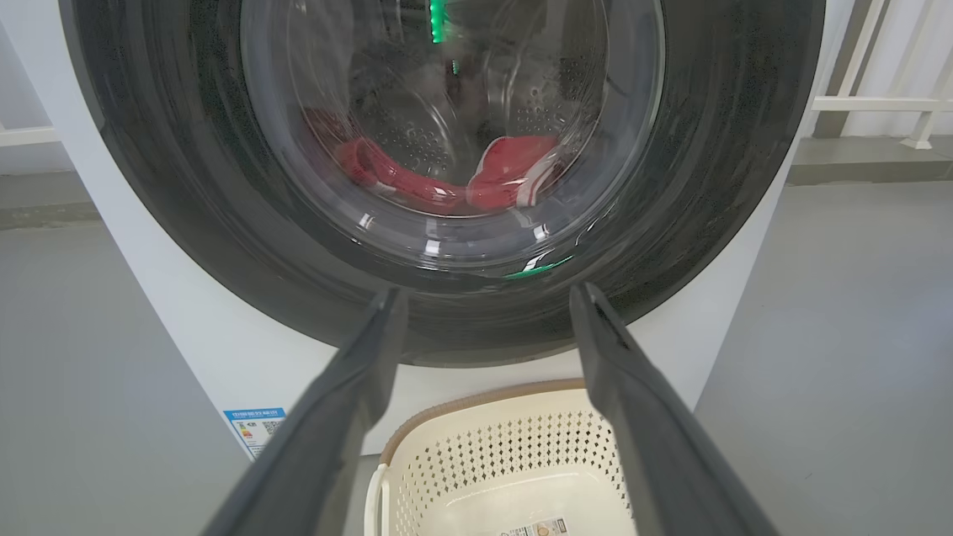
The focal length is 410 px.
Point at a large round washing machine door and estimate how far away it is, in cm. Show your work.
Location: (720, 183)
Opposite edges: (107, 149), (789, 149)
Size in the image = 789 - 107 = 682 px
Real size ≈ 45.0 cm
Distance from the camera = focal length × real size / size in the image = 410 × 45.0 / 682 = 27.1 cm
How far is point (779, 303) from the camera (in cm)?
73.1
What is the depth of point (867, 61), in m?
1.093
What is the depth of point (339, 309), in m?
0.325
